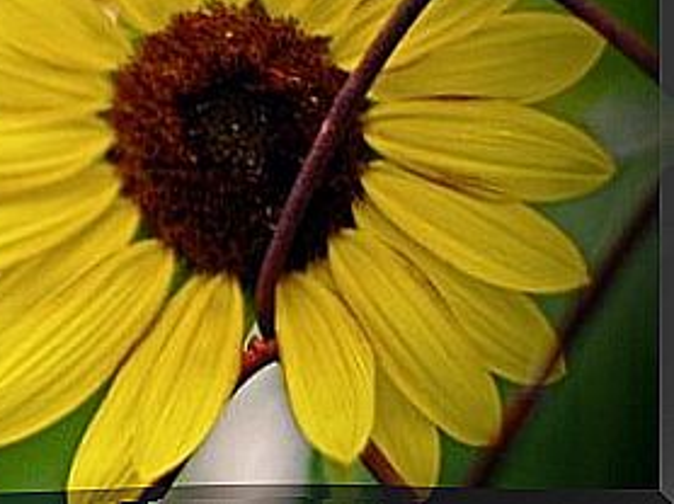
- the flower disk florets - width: 2.9 centimetres.
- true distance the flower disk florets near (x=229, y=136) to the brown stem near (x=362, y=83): 1.7 centimetres.
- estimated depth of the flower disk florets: 31.5 centimetres.
